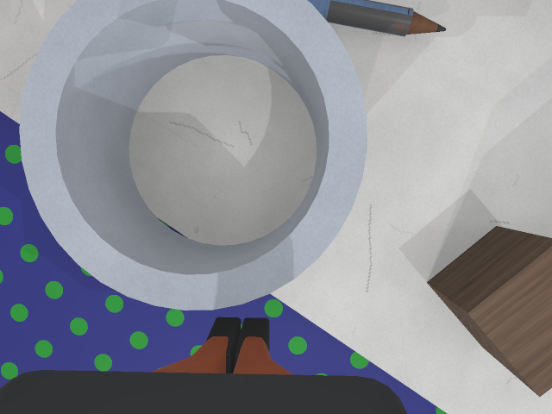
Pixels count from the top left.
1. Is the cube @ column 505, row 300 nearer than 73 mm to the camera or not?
no
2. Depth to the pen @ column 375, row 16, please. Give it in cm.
Looks like 13.7 cm.
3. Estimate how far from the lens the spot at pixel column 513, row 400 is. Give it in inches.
6.1 in from the camera.
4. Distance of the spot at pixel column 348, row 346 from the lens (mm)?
155 mm.
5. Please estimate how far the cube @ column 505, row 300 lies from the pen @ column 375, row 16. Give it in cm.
It comes to 10.6 cm.
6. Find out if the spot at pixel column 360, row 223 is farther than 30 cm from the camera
no
